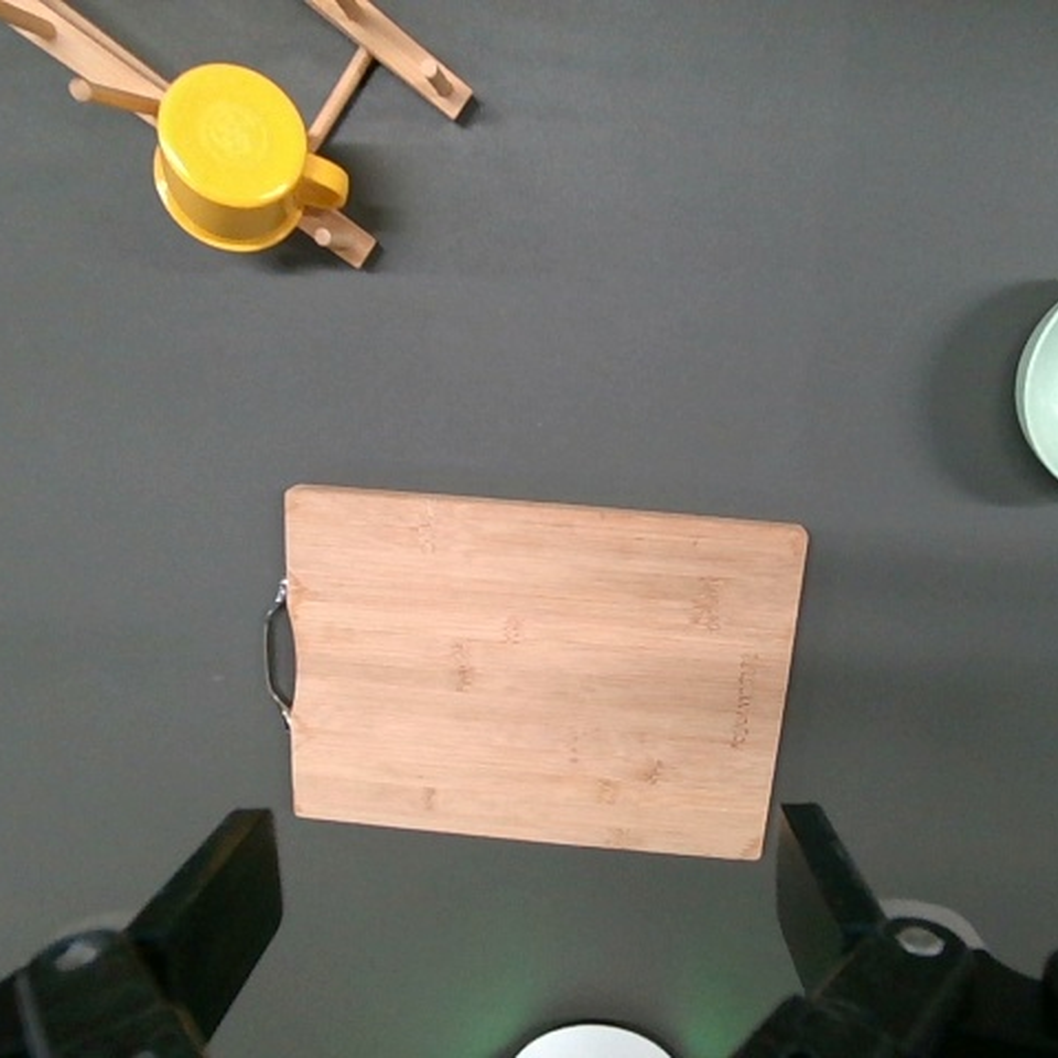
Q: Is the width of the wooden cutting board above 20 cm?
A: Yes
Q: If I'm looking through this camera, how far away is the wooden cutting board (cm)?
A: 56.1 cm
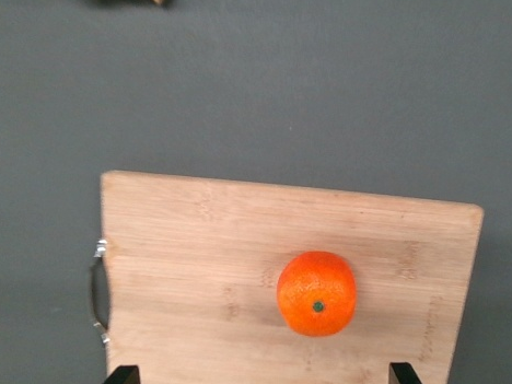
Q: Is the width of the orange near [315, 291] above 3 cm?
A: Yes
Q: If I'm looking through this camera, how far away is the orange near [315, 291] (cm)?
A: 32.5 cm
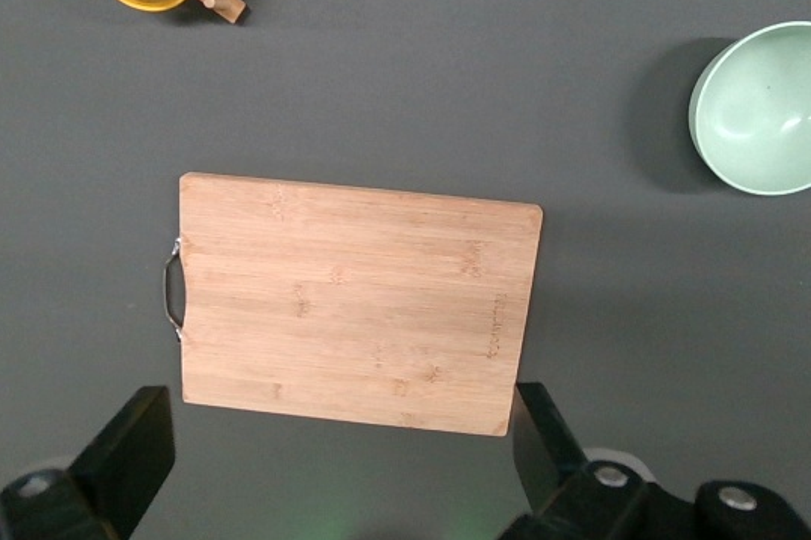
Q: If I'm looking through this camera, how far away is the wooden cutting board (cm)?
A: 55.3 cm
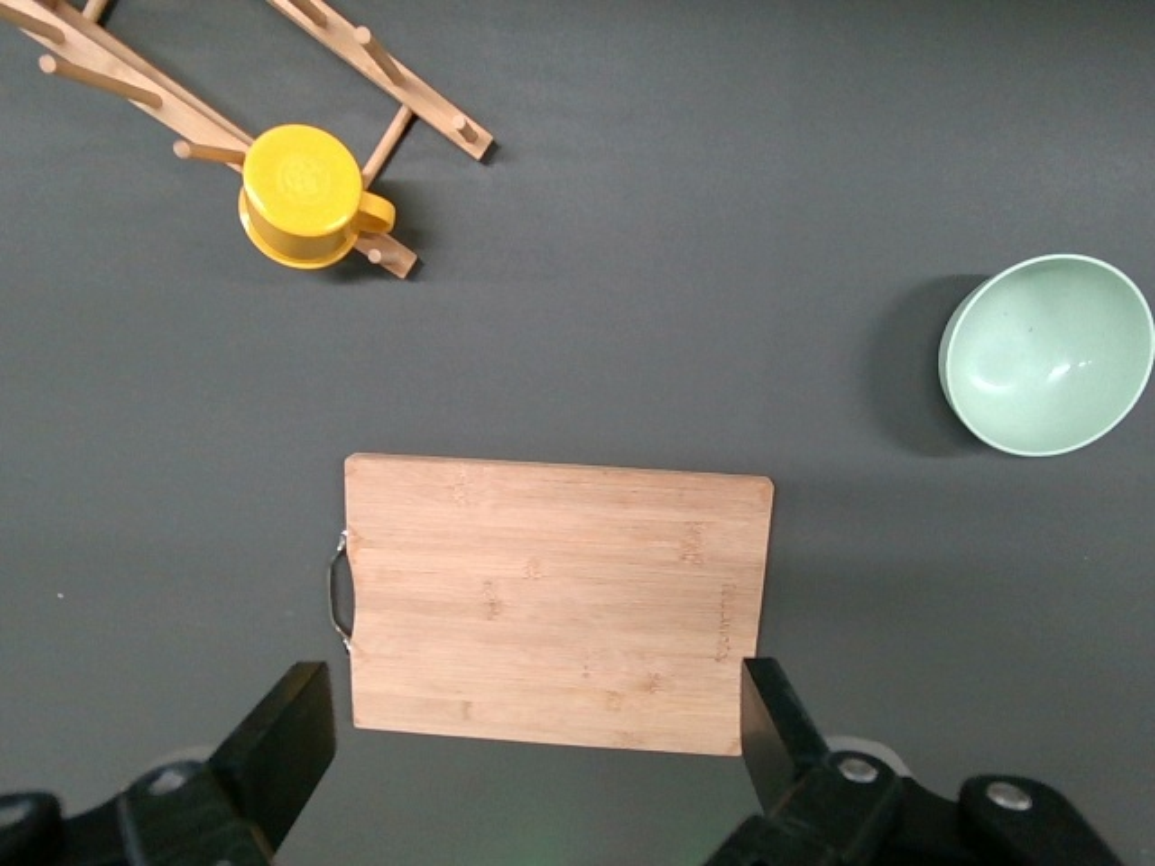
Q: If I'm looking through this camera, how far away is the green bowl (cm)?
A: 49.7 cm
